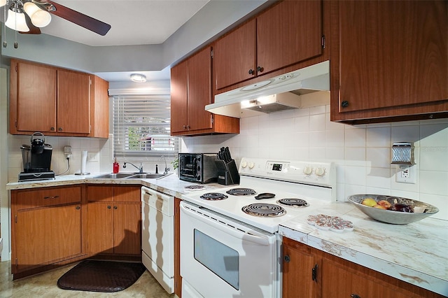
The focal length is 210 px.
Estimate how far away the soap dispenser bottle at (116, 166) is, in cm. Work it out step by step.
Opposite edges: (116, 157), (116, 173)
True size ≈ 22.1 cm
Size in the image = 173 - 157 = 16 px
Depth = focal length × true size / size in the image = 210 × 22.1 / 16 = 290.1 cm
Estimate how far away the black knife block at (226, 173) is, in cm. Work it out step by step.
Opposite edges: (231, 159), (231, 185)
True size ≈ 23.7 cm
Size in the image = 185 - 159 = 26 px
Depth = focal length × true size / size in the image = 210 × 23.7 / 26 = 191.4 cm
